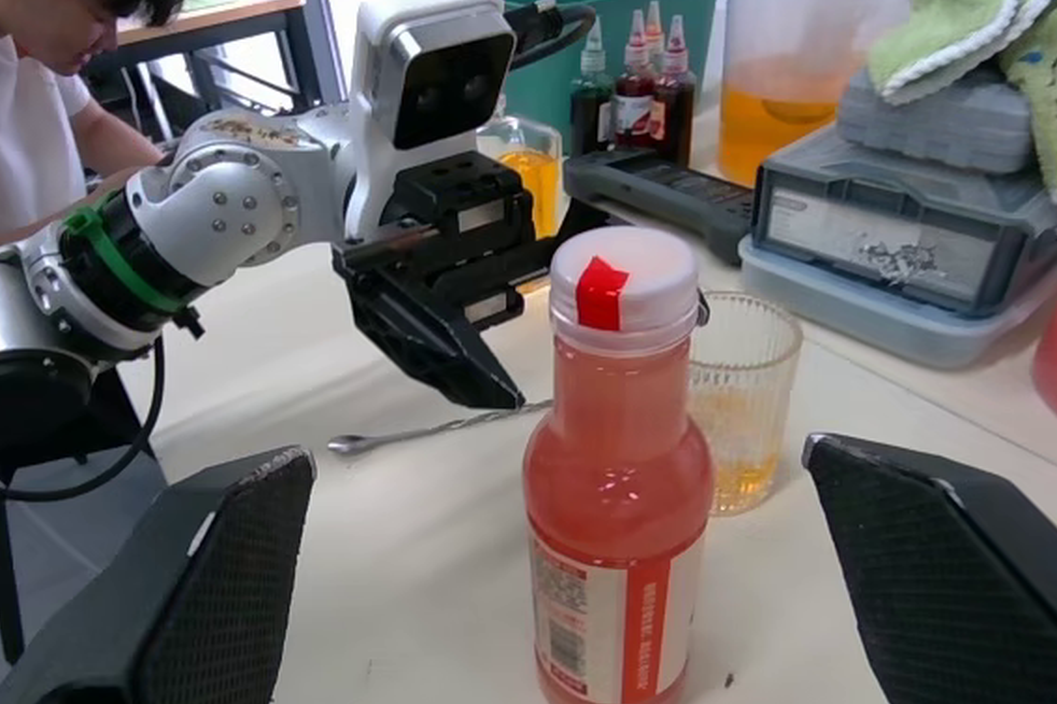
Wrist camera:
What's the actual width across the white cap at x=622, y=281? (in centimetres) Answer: 3.6 centimetres
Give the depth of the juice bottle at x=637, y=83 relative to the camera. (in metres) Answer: 0.665 metres
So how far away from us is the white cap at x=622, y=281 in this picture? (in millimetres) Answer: 174 millimetres
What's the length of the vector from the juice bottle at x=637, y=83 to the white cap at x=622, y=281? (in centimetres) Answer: 57.0 centimetres
